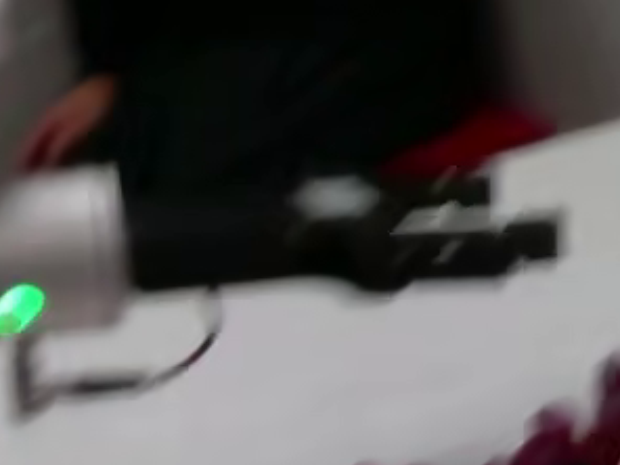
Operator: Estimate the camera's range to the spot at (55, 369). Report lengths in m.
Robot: 0.741 meters
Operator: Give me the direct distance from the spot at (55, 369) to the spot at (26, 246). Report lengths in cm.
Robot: 36.1 centimeters
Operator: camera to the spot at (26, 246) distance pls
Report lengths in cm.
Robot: 39.2 centimeters
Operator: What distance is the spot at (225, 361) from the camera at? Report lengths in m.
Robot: 0.705 meters
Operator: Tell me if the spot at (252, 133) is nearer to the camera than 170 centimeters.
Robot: yes
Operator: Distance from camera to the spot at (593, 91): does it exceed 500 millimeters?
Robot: yes
